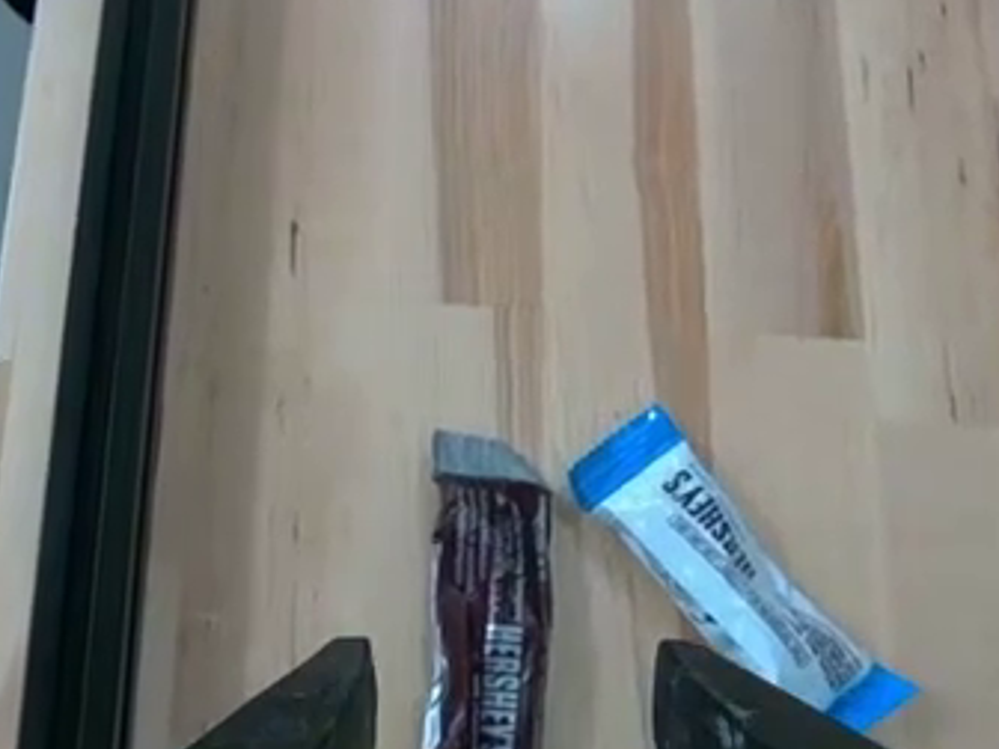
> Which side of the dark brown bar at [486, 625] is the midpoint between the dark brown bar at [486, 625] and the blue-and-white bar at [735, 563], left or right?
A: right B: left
A: right
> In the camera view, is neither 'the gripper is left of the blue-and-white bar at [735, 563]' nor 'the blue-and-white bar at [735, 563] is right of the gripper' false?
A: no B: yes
B: yes
